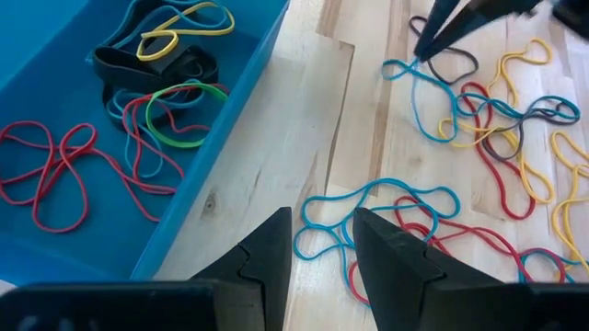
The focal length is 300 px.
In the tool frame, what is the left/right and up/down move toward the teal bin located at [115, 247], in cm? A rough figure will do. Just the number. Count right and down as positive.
-13, 6

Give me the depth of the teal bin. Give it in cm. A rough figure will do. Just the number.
20

